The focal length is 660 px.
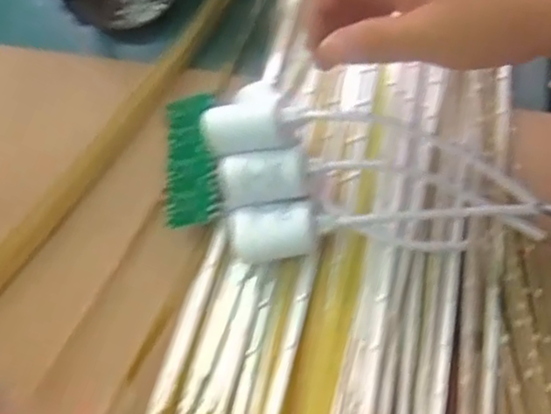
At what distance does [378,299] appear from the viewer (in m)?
0.353

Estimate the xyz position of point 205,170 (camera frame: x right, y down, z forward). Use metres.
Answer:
(-0.040, -0.022, 0.396)

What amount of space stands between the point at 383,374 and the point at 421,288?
4.9cm

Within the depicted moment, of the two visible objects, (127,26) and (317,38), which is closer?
(317,38)

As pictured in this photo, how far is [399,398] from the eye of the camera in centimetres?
33.9

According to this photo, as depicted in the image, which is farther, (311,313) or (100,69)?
(100,69)

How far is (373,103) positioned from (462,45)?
112mm

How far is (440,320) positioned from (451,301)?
13mm

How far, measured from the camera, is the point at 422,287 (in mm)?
356

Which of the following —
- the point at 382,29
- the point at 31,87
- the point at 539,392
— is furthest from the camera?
the point at 31,87

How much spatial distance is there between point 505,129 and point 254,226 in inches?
6.47

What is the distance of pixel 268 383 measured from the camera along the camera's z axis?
0.350 m

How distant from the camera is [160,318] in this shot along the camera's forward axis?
1.284ft

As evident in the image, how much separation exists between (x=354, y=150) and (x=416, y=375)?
13.3cm

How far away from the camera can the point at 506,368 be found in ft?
1.104

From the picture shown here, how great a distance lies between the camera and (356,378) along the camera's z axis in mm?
338

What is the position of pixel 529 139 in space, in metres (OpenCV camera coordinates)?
(0.156, -0.041, 0.387)

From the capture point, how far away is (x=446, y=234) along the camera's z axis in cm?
36.4

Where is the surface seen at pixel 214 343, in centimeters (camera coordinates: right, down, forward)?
(-3.1, 7.1, 36.7)

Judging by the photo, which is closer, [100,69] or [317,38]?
[317,38]

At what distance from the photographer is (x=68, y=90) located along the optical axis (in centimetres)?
48.4

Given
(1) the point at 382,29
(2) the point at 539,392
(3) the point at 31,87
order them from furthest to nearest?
(3) the point at 31,87 > (2) the point at 539,392 > (1) the point at 382,29
